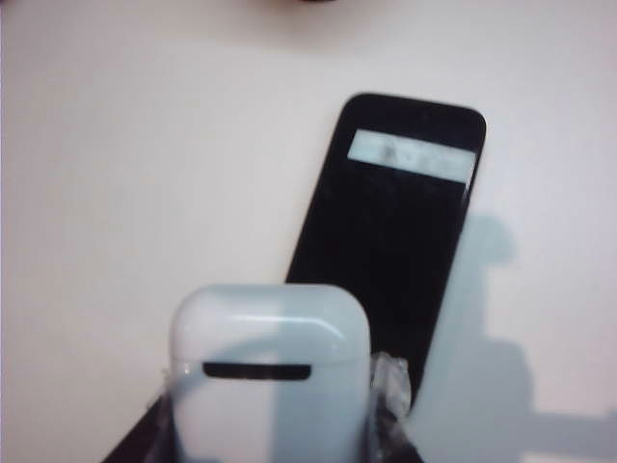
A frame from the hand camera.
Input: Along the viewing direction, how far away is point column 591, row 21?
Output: Roughly 0.238 m
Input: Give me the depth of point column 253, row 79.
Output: Roughly 0.290 m
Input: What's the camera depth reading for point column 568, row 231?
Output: Roughly 0.215 m
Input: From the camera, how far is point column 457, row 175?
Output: Roughly 0.226 m
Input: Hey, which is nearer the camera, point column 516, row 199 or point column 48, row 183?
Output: Point column 516, row 199
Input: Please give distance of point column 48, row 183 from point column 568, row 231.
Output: Roughly 0.331 m
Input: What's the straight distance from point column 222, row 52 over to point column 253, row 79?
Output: Roughly 0.035 m
